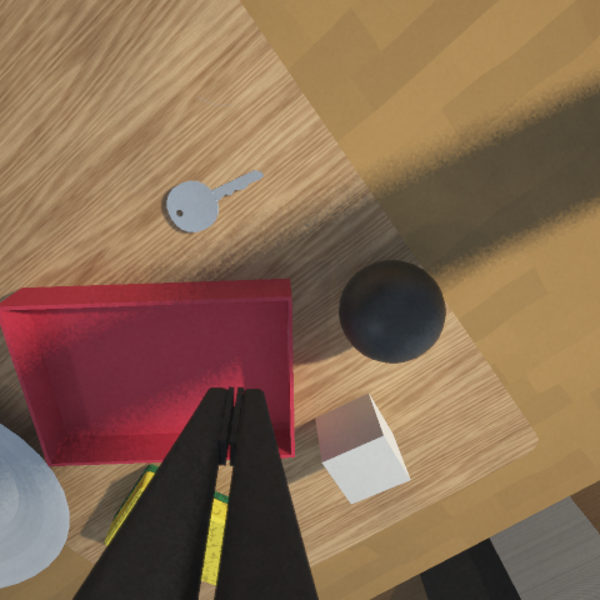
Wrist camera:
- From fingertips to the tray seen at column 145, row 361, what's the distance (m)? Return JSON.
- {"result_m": 0.147}
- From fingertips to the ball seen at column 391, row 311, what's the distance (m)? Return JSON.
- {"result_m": 0.096}
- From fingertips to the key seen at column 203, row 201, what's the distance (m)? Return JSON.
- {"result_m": 0.126}
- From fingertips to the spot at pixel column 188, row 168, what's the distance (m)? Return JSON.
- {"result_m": 0.138}
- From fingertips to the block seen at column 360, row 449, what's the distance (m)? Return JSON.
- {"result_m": 0.141}
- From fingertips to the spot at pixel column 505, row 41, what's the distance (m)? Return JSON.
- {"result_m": 0.212}
